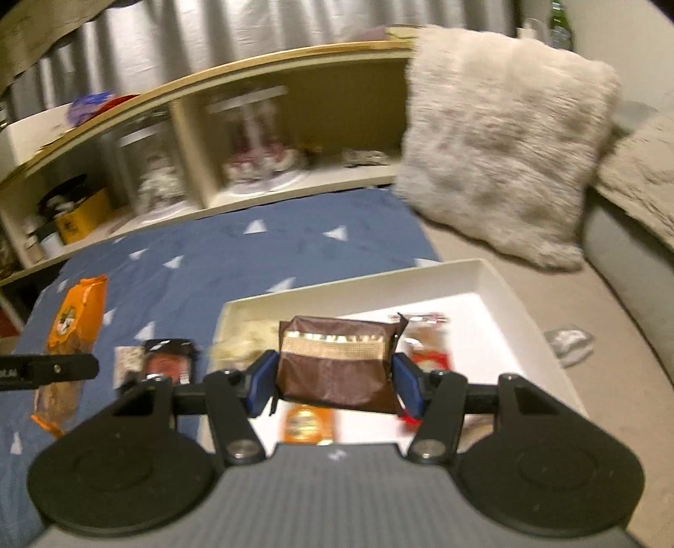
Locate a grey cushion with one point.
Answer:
(631,236)

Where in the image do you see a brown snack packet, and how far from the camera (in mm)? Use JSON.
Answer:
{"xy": [337, 363], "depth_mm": 130}

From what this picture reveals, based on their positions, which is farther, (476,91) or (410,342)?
(476,91)

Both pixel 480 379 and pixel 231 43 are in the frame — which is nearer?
pixel 480 379

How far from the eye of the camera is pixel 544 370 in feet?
0.82

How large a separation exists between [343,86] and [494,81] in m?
0.47

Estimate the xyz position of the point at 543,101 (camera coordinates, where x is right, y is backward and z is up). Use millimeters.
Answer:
(289, -310, 258)

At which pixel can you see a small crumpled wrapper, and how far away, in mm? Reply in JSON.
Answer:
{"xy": [568, 342], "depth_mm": 304}

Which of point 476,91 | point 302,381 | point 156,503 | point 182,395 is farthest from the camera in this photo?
point 476,91

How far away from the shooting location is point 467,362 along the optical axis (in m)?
0.31

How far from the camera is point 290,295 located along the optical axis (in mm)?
361

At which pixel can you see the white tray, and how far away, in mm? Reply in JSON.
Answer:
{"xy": [484, 274], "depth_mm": 361}

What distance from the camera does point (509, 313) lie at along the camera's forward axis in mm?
315

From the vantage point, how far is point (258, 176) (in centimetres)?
62.7

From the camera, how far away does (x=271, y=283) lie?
1.441 ft

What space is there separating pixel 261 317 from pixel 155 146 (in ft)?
1.70

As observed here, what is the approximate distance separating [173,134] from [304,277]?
466mm

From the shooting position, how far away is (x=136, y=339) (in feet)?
1.25

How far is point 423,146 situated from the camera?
0.47m

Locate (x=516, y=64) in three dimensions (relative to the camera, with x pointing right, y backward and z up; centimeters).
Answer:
(26.0, -31.3, 32.1)

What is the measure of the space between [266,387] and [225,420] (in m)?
0.05
